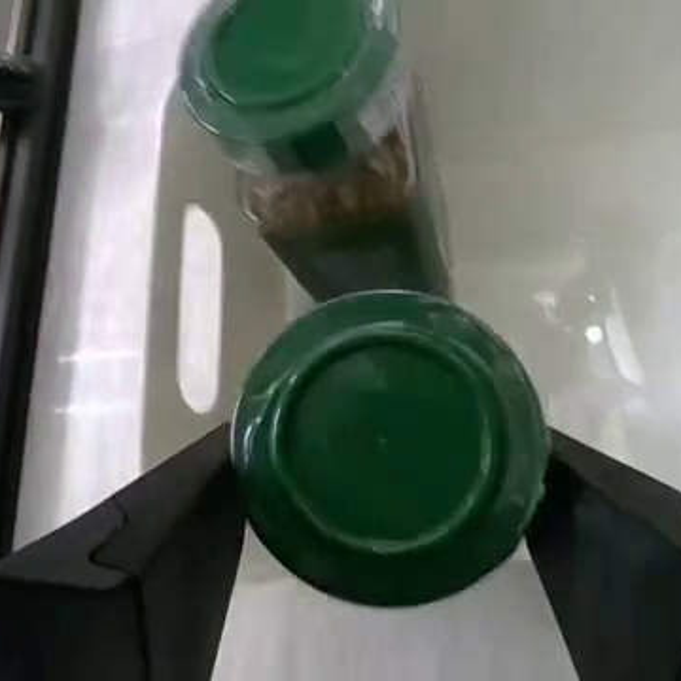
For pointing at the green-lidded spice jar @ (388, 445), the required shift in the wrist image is up.
